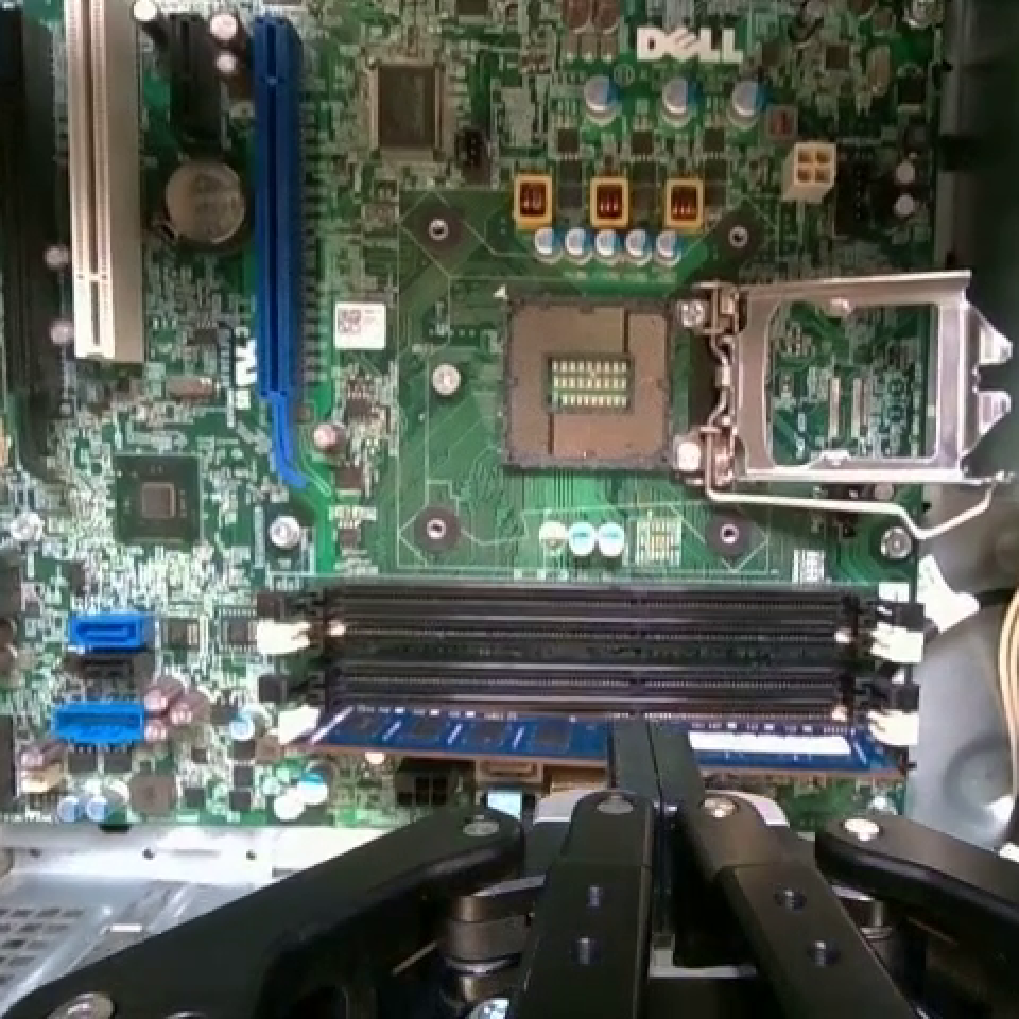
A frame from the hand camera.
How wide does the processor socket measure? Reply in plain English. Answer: About 41 millimeters across.
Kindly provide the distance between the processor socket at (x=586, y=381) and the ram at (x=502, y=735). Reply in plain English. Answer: Approximately 90 millimeters.
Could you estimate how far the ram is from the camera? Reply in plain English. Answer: I'd estimate 201 millimeters.
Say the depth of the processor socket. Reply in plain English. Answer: Looks like 212 millimeters.
